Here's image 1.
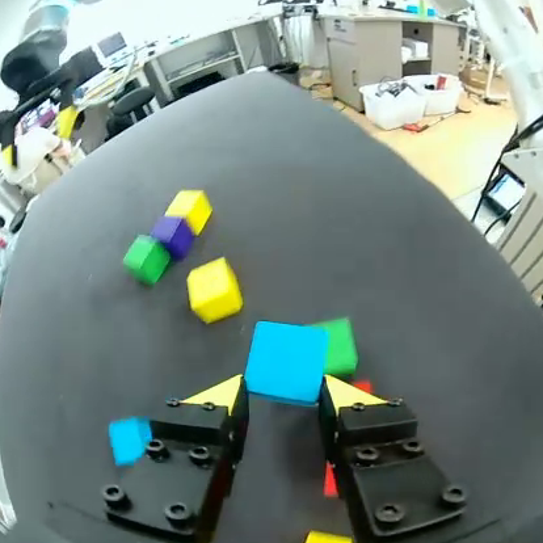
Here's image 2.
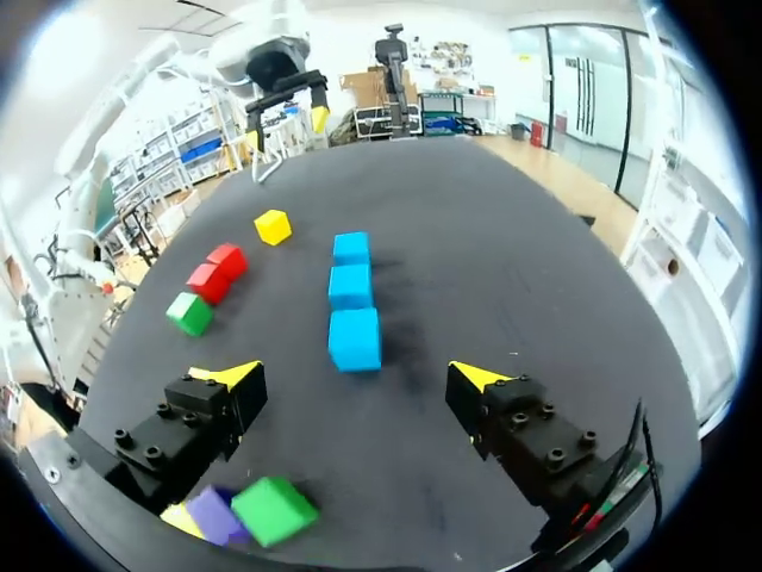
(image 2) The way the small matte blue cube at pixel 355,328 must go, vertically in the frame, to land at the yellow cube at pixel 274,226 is up.
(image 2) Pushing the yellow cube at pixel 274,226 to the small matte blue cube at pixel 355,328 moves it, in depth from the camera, closer
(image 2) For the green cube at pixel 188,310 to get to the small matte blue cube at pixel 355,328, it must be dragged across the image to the right.
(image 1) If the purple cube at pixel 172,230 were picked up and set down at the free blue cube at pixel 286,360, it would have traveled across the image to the right.
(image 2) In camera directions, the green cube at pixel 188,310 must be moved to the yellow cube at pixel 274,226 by 5cm right, 9cm up and 9cm forward.
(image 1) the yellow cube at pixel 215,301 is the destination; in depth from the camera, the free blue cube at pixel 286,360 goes farther
